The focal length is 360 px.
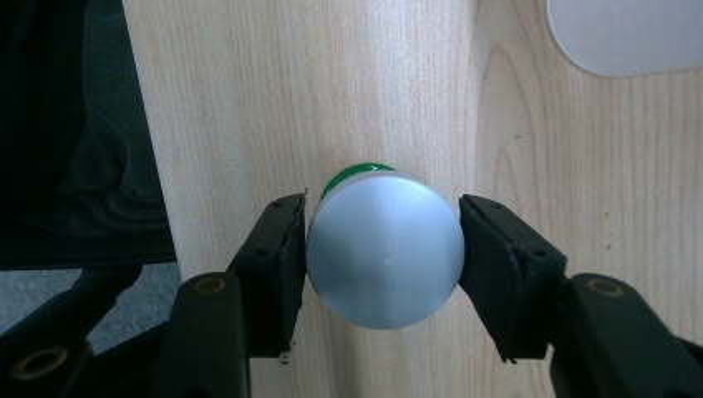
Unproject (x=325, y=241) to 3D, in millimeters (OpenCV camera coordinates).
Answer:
(-6, 10, 84)

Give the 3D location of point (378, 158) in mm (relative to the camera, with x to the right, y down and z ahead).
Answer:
(11, -16, 142)

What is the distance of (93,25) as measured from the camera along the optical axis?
7.64 inches

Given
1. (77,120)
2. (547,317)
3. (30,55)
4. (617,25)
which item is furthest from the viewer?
(77,120)

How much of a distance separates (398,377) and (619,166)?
0.418ft

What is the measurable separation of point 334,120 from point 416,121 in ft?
0.105

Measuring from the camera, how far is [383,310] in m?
0.087

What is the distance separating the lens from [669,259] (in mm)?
152

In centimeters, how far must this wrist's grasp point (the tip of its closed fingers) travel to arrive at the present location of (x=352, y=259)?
3.0

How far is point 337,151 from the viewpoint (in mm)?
141

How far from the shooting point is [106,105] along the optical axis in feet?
0.679

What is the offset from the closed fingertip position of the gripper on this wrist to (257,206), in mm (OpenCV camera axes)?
(-46, -3, 32)

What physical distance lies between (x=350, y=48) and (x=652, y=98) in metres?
0.119

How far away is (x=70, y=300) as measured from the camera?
0.338m

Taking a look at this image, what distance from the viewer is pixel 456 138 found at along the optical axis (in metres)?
0.141

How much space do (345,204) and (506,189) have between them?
90mm

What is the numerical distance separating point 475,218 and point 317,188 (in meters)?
0.071

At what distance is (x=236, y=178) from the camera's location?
5.61 inches

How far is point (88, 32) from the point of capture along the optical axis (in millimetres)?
194

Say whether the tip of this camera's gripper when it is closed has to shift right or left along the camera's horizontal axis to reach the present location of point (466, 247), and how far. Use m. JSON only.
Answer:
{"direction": "right", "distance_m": 0.021}

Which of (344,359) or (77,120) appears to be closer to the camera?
(344,359)

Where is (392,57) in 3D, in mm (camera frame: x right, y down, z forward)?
(16, -53, 135)

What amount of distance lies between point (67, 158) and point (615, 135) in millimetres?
297

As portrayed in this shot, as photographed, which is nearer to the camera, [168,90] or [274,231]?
[274,231]

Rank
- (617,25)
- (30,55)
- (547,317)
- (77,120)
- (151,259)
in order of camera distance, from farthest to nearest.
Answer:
1. (151,259)
2. (77,120)
3. (30,55)
4. (617,25)
5. (547,317)

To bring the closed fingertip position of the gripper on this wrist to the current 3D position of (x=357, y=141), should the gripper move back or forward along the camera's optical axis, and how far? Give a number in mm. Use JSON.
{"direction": "forward", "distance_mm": 28}

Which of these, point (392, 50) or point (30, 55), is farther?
point (30, 55)
